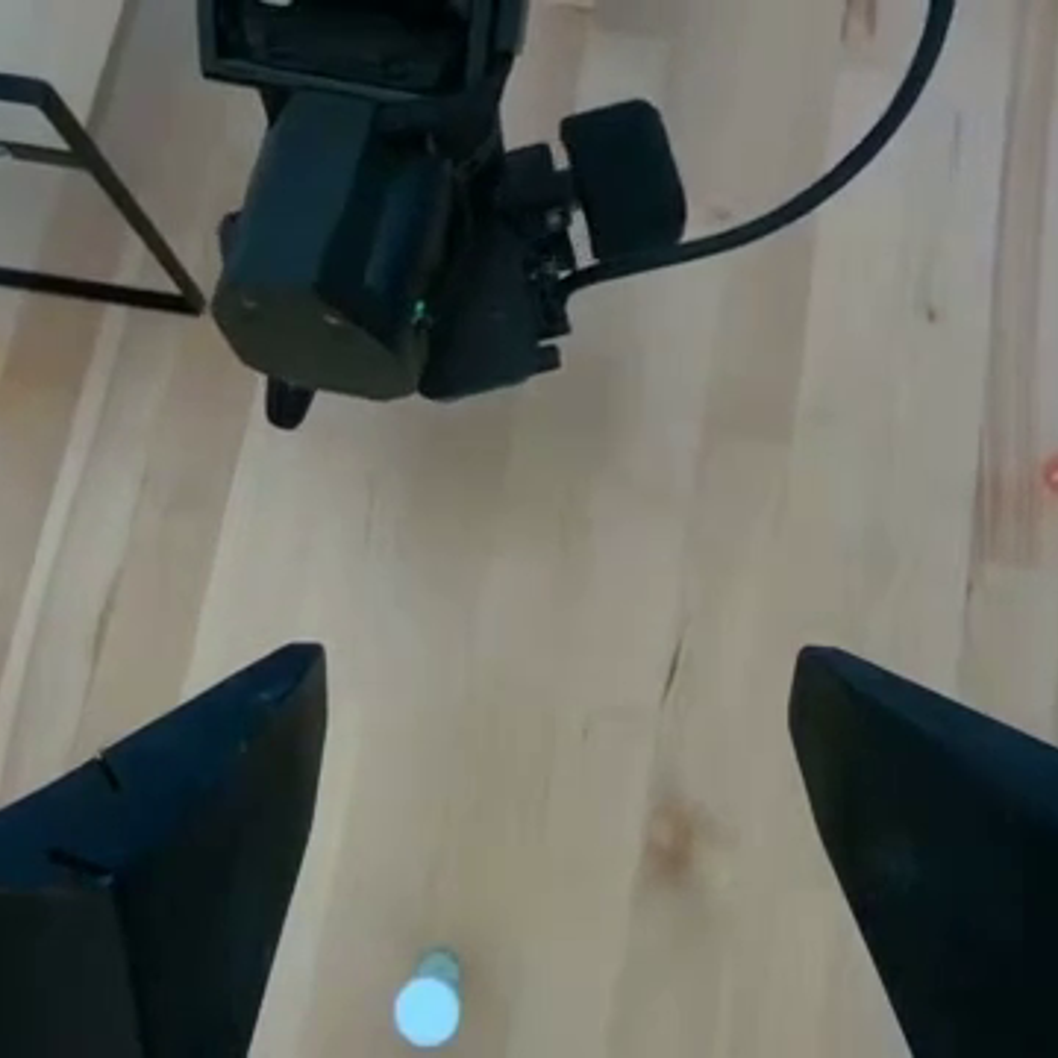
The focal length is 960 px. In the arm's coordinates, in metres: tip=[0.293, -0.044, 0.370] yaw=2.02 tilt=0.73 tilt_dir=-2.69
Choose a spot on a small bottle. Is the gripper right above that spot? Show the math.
Small bottle: pixel (430, 1003)
Spot straight below the gripper: (493, 868)
Error right in the image ≈ -0.027 m
Error up in the image ≈ -0.055 m
Image right, in the arm's axes = (cos(yaw), sin(yaw)) = (cos(2.02), sin(2.02)) = (-0.434, 0.901)
Image up, in the arm's axes = (-sin(yaw), cos(yaw)) = (-0.901, -0.434)
Move = error right · image right + error up · image up = -0.027 · (-0.434, 0.901) + (-0.055) · (-0.901, -0.434) = (0.061, 0.000) m
Target = tip + move = (0.293, -0.044) + (0.061, 0.000) = (0.354, -0.044) m
Distance to move = √(0.061² + 0.000²) = 0.061 m
Lined up (within 0.02 m)? 0.061 ≥ 0.02, so no
